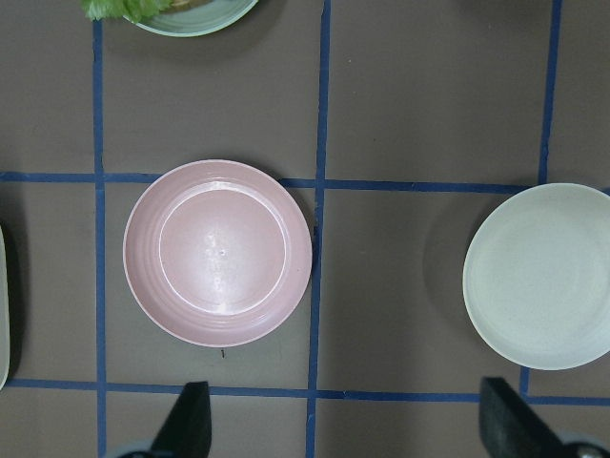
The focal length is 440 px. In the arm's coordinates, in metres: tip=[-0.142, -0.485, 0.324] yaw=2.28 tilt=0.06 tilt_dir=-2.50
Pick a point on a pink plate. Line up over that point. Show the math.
Pink plate: pixel (216, 243)
Where the gripper would land: (320, 266)
Offset right in the image ≈ -0.115 m
Offset up in the image ≈ 0.029 m
Image right, in the arm's axes = (cos(yaw), sin(yaw)) = (cos(2.28), sin(2.28)) = (-0.651, 0.759)
Image up, in the arm's axes = (-sin(yaw), cos(yaw)) = (-0.759, -0.651)
Move = offset right * image right + offset up * image up = -0.115 * (-0.651, 0.759) + 0.029 * (-0.759, -0.651) = (0.053, -0.106) m
Goal = tip + move = (-0.142, -0.485) + (0.053, -0.106) = (-0.089, -0.591) m
Length of the move = sqrt(0.053^2 + (-0.106)^2) = 0.119 m
Lined up already (within 0.02 m)? 0.119 >= 0.02, so no
